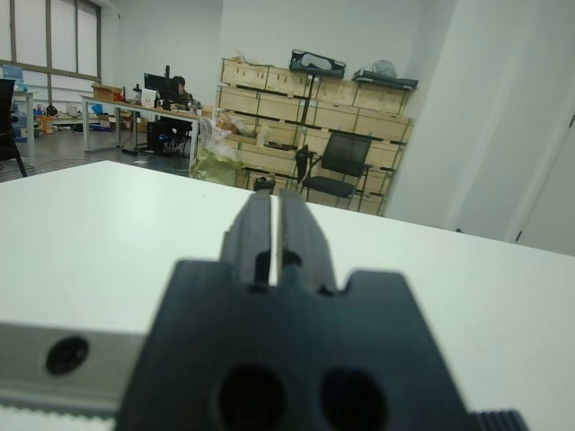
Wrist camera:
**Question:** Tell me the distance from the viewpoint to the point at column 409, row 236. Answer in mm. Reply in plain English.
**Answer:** That's 512 millimetres.

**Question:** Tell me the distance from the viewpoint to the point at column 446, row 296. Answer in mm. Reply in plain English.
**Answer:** Roughly 340 millimetres from the viewpoint.

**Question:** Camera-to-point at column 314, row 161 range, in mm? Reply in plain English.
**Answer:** 2270 millimetres, roughly.

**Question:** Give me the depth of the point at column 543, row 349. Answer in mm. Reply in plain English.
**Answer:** I'd estimate 271 millimetres.

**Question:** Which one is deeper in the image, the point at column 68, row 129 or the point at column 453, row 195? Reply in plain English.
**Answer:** It would be the point at column 68, row 129.

